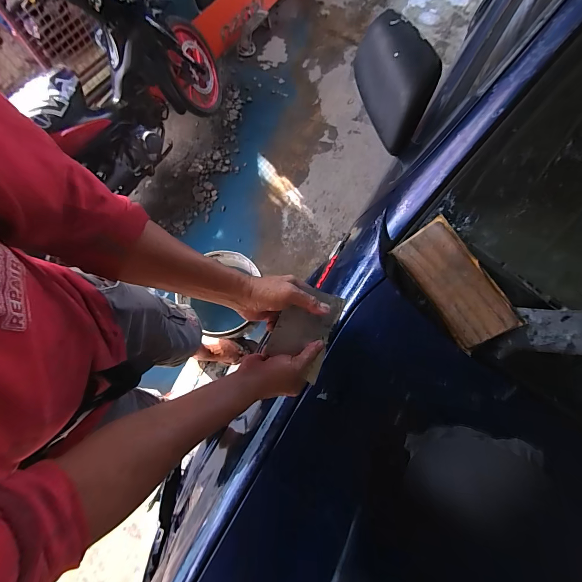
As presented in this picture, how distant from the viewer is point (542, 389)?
578mm

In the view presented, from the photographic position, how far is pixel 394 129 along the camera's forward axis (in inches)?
25.20

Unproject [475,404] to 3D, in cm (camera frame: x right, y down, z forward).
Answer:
(30.7, 18.9, 51.6)

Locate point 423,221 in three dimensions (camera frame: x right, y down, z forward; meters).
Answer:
(0.252, -0.133, 0.589)

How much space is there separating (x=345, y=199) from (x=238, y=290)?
6.224 feet

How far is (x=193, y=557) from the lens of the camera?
1.897ft

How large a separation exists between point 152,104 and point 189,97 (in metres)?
0.39

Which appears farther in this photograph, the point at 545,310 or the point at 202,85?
the point at 202,85

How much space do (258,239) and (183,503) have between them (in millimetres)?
1612

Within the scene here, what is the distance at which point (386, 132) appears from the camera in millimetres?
650

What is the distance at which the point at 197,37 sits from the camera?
2174mm

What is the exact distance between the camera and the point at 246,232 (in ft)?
7.05

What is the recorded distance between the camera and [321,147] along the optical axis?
2.30 metres

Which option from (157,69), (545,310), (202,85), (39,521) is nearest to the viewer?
(39,521)

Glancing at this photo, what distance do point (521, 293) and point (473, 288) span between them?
0.07m

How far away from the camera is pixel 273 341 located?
0.47 meters

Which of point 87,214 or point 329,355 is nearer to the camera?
point 87,214

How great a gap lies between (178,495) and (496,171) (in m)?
1.05

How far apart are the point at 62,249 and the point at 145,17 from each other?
82.27 inches

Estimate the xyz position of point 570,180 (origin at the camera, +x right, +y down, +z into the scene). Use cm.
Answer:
(45.6, -18.0, 50.6)

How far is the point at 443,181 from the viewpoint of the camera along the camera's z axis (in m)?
0.56

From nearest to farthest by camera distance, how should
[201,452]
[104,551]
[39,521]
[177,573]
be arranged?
[39,521] → [177,573] → [201,452] → [104,551]

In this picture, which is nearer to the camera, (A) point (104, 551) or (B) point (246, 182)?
(A) point (104, 551)
